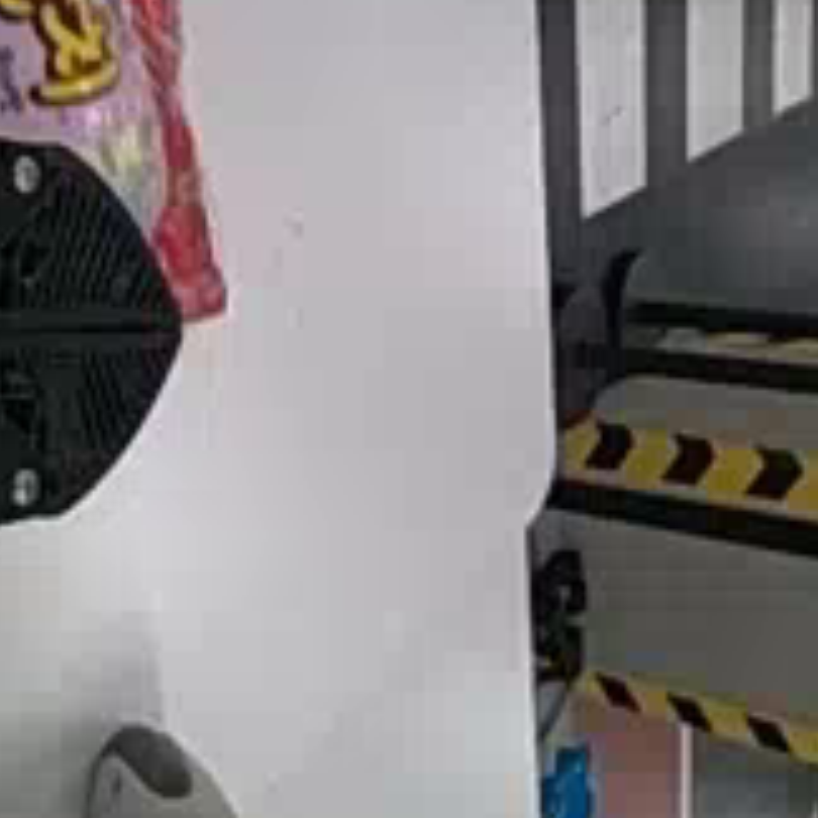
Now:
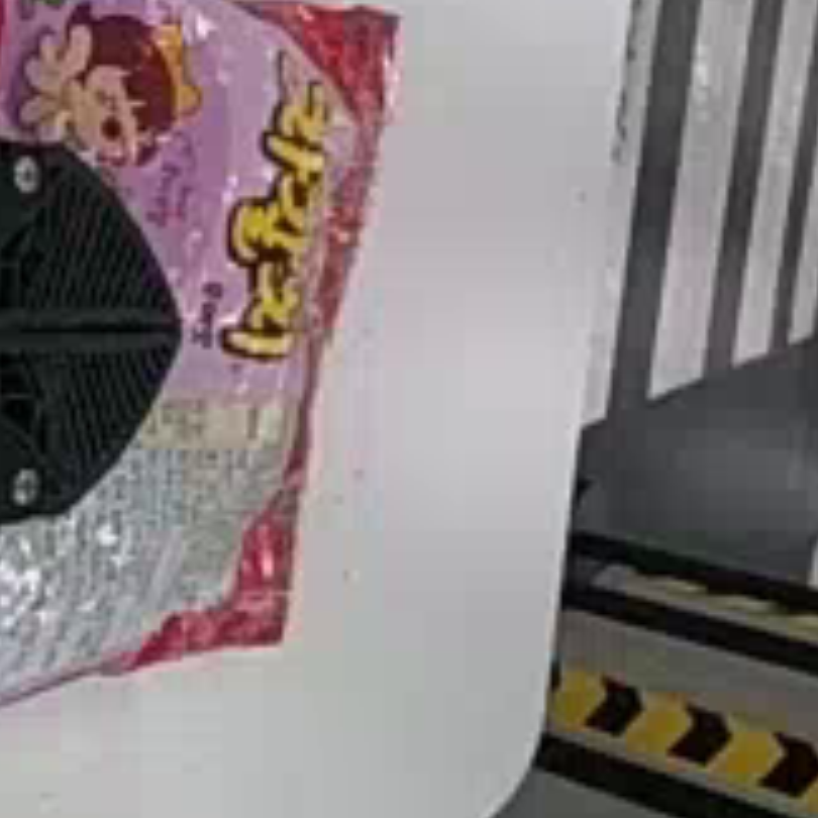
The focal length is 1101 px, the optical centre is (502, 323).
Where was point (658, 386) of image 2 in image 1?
[696, 147]
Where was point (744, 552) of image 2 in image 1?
[807, 299]
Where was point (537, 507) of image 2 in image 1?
[512, 264]
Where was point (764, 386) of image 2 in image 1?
[810, 132]
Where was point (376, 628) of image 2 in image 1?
[350, 376]
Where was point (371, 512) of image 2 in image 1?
[320, 268]
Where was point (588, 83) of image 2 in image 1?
out of view
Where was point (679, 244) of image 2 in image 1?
out of view
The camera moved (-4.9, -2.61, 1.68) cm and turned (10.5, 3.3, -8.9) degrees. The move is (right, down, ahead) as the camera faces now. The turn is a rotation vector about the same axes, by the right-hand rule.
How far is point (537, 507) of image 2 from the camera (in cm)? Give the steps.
Match in image 1: (512, 264)
Lens distortion: small
With the camera's turn undone = (512, 264) rotated by (-10.5, -3.3, 8.9) degrees = (442, 463)
Disparity in x = 442 − 537 = -95 px
Pixels from centre = 442 − 502 = -60 px
Depth = (focal length × move right − pixels from centre × move ahead) ÷ disparity = (1101 × (-4.9) − (-60) × 1.68) ÷ (-95) = (-5394.9 − (-100.8)) ÷ (-95) = -5294.1 ÷ (-95) = 55.7 cm
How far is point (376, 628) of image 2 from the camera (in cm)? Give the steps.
Match in image 1: (350, 376)
Lens distortion: small
With the camera's turn undone = (350, 376) rotated by (-10.5, -3.3, 8.9) degrees = (258, 553)
Disparity in x = 258 − 376 = -118 px
Pixels from centre = 258 − 502 = -244 px
Depth = (focal length × move right − pixels from centre × move ahead) ÷ disparity = (1101 × (-4.9) − (-244) × 1.68) ÷ (-118) = (-5394.9 − (-409.92)) ÷ (-118) = -4984.98 ÷ (-118) = 42.2 cm
